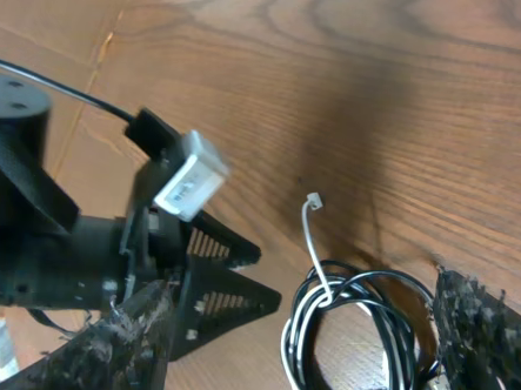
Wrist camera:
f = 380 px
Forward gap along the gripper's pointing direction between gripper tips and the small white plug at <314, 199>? The small white plug at <314, 199>: 223 millimeters.
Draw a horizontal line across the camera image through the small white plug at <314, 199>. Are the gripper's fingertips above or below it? In the camera image, the gripper's fingertips are below the small white plug at <314, 199>.
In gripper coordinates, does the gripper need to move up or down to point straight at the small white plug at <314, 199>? You'd move down.
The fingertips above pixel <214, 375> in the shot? Yes.
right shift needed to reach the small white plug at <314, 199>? Yes.
